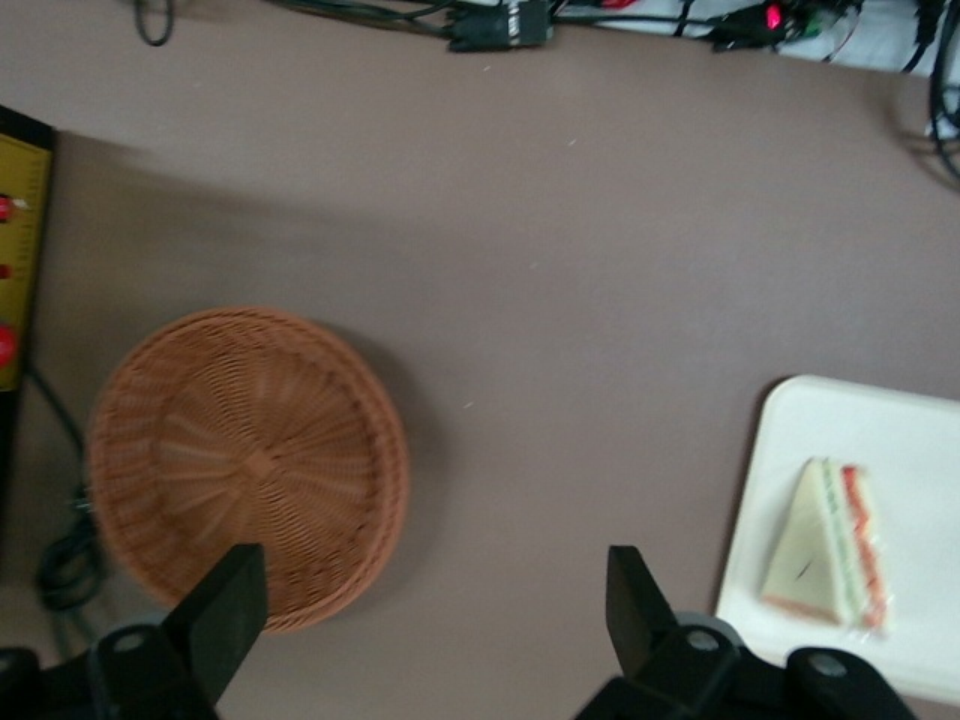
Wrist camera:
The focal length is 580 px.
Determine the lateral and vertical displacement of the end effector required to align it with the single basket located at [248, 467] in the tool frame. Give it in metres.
left 0.209 m, down 0.105 m
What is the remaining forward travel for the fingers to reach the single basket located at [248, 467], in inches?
around 14.8 in
